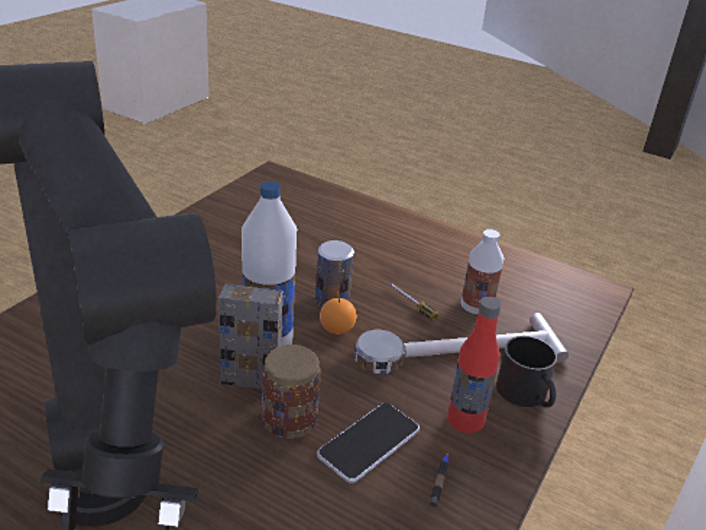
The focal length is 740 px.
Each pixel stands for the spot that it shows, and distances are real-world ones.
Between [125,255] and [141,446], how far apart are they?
0.171m

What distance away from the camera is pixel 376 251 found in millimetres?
1587

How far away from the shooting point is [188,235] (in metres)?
0.593

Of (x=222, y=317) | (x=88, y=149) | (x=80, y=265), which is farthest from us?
(x=222, y=317)

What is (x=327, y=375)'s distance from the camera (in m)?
1.250

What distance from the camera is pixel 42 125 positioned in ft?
2.206

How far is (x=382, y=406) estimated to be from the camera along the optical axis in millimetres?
1189

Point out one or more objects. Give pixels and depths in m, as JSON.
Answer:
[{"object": "phone", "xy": [368, 442], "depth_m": 1.123}, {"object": "bottle", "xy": [482, 271], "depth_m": 1.372}, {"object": "hammer", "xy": [454, 343], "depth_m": 1.309}]

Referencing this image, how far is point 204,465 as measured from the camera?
3.523 ft

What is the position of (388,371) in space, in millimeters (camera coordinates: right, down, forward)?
(60, 180, 1258)

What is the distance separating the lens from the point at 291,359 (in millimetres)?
1095

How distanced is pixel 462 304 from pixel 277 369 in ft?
1.625

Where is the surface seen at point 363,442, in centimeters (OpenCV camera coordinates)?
(1.6, 26.7, 112.2)

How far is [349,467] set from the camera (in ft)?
3.547

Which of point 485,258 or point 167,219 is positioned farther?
point 485,258

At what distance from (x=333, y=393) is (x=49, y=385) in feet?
1.483

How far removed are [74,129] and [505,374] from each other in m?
0.803
